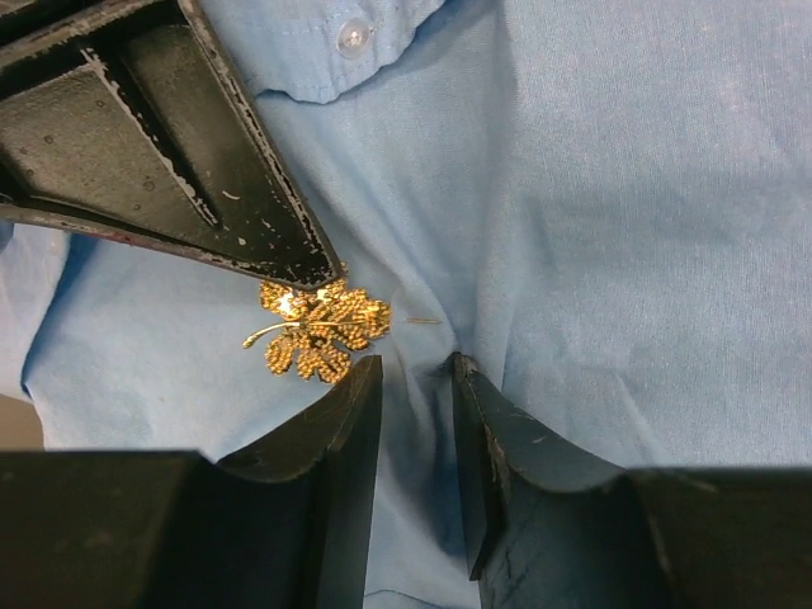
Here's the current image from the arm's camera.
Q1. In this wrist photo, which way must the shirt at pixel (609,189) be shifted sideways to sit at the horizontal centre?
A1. left

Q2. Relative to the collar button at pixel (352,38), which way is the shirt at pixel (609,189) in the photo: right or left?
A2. right

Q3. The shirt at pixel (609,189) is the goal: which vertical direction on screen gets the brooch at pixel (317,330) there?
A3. up

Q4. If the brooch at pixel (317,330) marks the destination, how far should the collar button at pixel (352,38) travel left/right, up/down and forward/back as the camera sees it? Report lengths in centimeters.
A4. 1.3 left, 8.4 down, 1.6 forward

